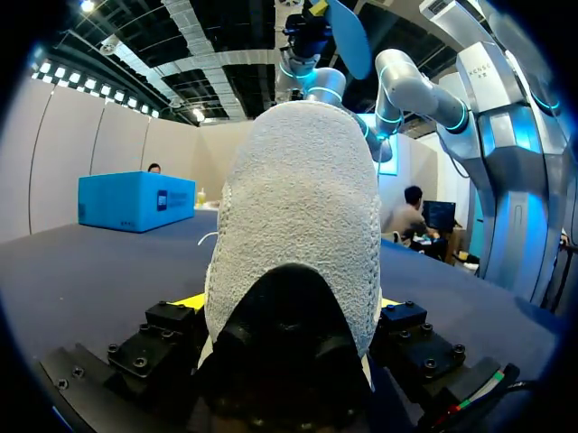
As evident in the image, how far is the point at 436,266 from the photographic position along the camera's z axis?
0.27 m

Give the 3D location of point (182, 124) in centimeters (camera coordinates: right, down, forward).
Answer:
(-152.7, -140.6, 222.8)

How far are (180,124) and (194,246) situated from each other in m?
2.75

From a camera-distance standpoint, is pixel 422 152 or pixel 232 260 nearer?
pixel 232 260

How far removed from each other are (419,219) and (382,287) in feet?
6.57

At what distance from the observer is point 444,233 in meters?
1.78

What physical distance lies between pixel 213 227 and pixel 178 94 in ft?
20.35

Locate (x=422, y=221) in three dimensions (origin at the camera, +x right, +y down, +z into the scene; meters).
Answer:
(1.481, 0.004, 1.726)

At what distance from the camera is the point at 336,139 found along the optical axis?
0.223 ft

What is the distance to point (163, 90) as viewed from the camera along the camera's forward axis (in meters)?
3.73

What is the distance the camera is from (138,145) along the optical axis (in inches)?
67.37

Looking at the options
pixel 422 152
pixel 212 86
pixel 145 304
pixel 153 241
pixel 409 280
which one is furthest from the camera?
pixel 212 86

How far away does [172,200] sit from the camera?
0.49 metres

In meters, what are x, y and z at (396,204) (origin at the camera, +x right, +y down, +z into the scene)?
(1.318, -0.204, 2.052)

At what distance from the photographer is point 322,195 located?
0.204ft

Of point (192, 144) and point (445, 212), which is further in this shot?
point (192, 144)

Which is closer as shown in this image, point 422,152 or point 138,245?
point 138,245

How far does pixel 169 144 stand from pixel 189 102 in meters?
4.06

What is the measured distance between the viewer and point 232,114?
5.28m

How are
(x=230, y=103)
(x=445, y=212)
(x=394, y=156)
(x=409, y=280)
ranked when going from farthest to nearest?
(x=230, y=103) → (x=445, y=212) → (x=394, y=156) → (x=409, y=280)

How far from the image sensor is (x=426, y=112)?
352mm

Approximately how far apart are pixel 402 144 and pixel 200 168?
111.93 inches

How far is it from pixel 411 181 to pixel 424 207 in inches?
15.66
